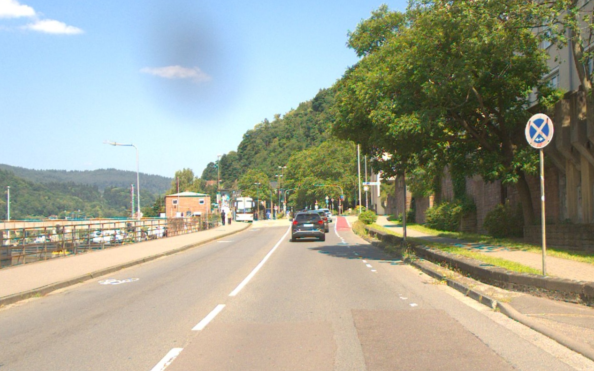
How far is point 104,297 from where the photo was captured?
1569cm

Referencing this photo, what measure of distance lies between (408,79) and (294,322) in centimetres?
1285

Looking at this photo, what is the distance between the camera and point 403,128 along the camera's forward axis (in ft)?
72.2

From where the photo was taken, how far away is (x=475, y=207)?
38.1 m

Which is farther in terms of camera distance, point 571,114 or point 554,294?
point 571,114

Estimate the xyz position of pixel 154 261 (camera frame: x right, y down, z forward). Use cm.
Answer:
(-515, 264, 2750)

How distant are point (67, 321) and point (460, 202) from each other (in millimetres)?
29781

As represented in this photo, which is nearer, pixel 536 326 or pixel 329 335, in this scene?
pixel 329 335

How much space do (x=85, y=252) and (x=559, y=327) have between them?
23.4 metres

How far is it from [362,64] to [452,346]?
19.7 metres

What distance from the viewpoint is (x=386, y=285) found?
16.5m

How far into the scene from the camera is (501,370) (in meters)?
7.38

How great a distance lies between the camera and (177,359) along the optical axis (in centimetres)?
810

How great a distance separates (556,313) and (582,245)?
11210 millimetres

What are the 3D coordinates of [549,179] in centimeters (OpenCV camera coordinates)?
(893, -20, 2647)

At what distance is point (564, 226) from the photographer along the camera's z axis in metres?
22.7

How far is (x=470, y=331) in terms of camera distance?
31.8ft

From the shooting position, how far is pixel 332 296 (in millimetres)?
13855

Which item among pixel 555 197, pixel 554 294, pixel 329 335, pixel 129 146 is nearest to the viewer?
pixel 329 335

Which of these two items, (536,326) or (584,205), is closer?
(536,326)

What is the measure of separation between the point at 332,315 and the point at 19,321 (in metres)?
5.06

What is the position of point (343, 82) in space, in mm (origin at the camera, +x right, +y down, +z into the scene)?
(1716, -3621, 28096)

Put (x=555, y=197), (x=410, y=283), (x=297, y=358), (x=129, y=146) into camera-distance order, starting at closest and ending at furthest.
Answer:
(x=297, y=358) < (x=410, y=283) < (x=555, y=197) < (x=129, y=146)
